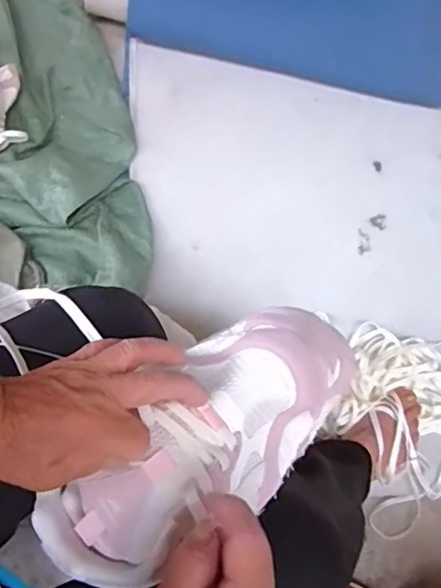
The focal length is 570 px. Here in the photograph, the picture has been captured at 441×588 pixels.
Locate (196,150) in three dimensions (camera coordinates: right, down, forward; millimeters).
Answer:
(-41, -223, 914)

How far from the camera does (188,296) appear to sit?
882 mm

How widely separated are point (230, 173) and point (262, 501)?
0.62 meters

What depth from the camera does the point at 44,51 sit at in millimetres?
905

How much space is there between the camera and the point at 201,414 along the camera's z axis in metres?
0.37

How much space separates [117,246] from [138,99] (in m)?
0.26

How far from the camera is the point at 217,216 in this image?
908mm

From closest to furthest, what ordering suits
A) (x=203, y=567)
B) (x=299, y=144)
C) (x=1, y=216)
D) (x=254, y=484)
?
(x=203, y=567) → (x=254, y=484) → (x=1, y=216) → (x=299, y=144)

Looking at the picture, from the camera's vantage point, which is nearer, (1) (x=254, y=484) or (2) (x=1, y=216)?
(1) (x=254, y=484)

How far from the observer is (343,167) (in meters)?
0.93

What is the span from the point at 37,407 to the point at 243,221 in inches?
25.27

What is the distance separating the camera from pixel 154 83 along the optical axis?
937mm

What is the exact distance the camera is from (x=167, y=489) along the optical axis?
1.155ft

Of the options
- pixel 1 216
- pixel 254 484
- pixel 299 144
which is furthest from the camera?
pixel 299 144

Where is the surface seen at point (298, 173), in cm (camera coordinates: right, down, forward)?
(11.8, -18.6, 91.9)

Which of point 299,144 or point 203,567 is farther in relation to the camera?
point 299,144

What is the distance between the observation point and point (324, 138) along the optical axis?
3.056 feet

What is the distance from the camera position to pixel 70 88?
891mm

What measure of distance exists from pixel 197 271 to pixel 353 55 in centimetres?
43.6

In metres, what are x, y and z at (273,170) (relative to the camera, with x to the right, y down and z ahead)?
(0.079, -0.191, 0.918)

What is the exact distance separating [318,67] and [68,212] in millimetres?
478

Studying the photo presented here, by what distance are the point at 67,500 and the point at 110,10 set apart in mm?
784
